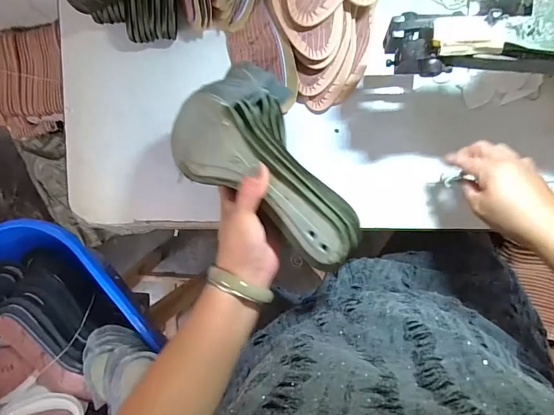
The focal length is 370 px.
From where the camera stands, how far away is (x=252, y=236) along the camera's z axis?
1.195 ft

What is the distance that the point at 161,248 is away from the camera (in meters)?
1.363

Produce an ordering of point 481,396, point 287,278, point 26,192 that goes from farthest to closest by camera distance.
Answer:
point 26,192, point 287,278, point 481,396

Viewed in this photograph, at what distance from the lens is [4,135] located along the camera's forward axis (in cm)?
145.3

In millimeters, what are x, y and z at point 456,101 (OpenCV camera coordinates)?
(237, -139, 492)

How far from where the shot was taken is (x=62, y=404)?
2.012 feet

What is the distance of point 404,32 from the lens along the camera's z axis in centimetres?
35.1

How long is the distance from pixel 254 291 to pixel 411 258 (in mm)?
282

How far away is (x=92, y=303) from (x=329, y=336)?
542 millimetres

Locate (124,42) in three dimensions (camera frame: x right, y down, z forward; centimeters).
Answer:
(-22.5, -24.3, 55.1)

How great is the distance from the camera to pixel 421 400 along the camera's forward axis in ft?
0.648

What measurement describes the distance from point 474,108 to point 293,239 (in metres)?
0.312

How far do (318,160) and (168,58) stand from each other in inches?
10.52

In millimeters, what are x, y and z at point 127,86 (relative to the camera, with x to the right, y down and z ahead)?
(-222, -180, 557)

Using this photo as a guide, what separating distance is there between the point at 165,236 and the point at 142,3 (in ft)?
3.467

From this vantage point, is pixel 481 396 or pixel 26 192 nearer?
pixel 481 396

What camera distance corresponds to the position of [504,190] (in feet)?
1.166

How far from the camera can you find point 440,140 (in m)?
0.505

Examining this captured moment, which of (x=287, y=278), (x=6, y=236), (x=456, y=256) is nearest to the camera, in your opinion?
(x=456, y=256)

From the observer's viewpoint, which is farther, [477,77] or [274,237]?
[477,77]

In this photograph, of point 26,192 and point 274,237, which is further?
point 26,192

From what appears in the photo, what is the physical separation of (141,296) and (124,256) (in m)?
0.706

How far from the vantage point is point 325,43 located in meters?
0.452
